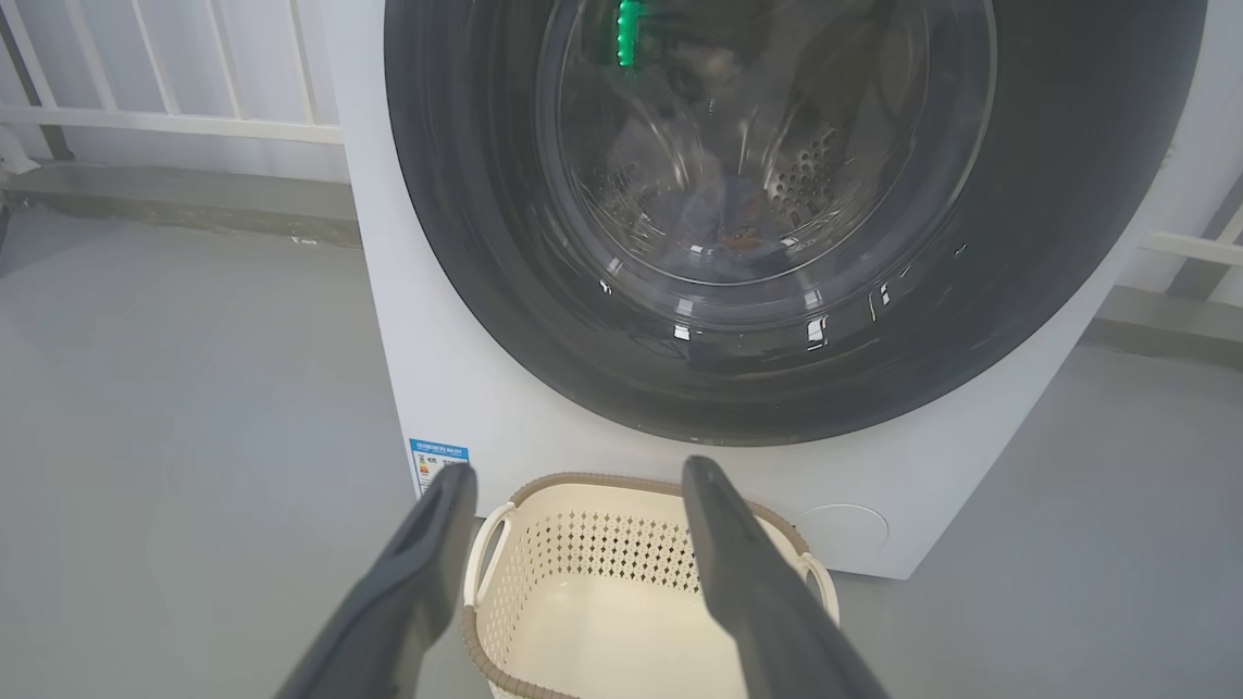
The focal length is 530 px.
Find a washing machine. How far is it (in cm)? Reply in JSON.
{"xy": [751, 221], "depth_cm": 43.0}
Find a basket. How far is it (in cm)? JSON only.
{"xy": [601, 650], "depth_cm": 52.8}
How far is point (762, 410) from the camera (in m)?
0.42
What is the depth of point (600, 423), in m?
0.51
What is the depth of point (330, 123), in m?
1.02
